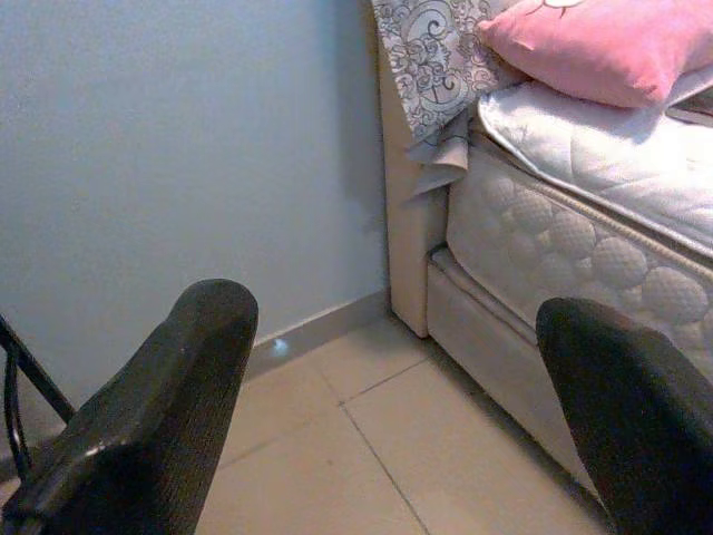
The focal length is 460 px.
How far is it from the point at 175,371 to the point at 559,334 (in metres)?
0.07

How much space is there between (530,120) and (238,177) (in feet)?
1.60

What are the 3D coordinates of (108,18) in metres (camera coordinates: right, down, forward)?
(-0.338, -0.340, 0.615)

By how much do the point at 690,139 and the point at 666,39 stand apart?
0.411 ft

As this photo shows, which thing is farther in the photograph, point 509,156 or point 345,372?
point 345,372

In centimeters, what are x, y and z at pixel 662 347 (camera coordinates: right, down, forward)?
(4.9, 1.3, 7.4)

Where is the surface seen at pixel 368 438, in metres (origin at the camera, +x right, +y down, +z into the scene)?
(0.018, 0.336, 0.913)

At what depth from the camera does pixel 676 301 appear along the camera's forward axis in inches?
20.55

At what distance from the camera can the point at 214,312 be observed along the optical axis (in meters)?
0.09

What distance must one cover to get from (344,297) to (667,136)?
69.6cm

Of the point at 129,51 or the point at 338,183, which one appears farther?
the point at 338,183

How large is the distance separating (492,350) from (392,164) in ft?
1.34

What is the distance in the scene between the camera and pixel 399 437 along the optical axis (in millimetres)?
907

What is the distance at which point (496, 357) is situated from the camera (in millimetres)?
873

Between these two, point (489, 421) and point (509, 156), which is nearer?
point (509, 156)

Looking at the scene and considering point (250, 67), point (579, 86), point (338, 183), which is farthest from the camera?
point (338, 183)

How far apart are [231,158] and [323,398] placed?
53.7cm

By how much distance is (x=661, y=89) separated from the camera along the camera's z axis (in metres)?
0.54

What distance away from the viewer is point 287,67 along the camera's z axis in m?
0.76

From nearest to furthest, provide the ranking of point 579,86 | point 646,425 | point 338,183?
point 646,425 < point 579,86 < point 338,183

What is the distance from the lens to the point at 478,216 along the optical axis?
783 millimetres

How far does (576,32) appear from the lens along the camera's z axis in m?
0.58

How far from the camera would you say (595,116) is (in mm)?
619
